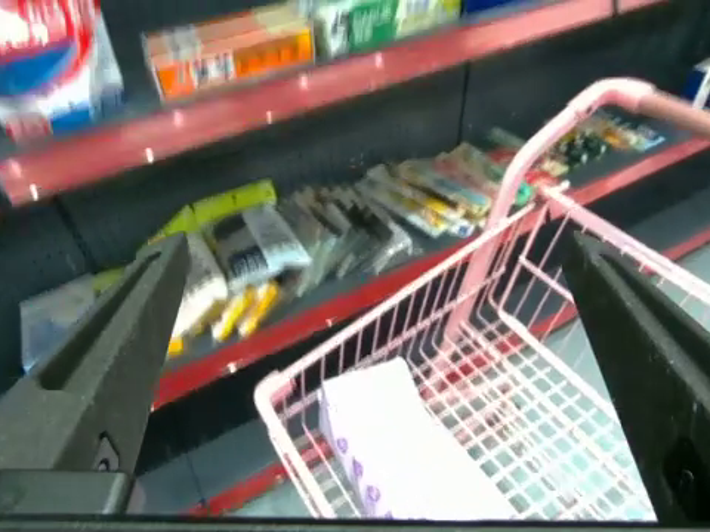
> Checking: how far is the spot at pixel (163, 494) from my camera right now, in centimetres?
104.4
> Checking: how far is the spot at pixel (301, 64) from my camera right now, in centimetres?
58.5
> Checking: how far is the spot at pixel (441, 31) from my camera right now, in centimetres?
65.7
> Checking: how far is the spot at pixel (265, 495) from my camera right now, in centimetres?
112.1
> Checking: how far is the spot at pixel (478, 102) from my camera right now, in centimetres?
115.5
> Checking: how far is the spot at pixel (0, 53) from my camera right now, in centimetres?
44.5
